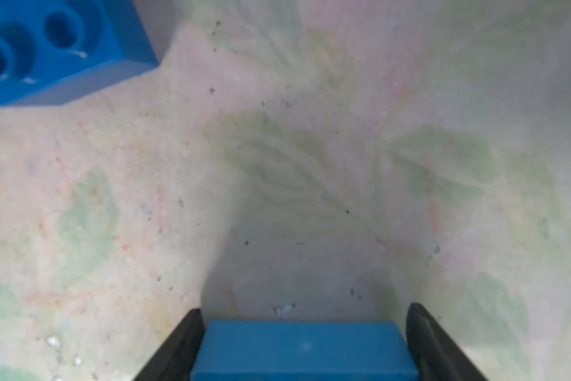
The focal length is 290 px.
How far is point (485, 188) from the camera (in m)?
0.094
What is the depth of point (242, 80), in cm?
8.6
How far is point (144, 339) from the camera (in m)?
0.098
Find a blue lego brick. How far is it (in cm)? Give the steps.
Pixel: (257, 361)
Edge pixels: (195, 361), (412, 361)
Size in pixels = 412 − 195 = 217 px
Real size ≈ 6.1 cm
Distance = focal length × real size / size in pixels = 290 × 6.1 / 217 = 8.2 cm
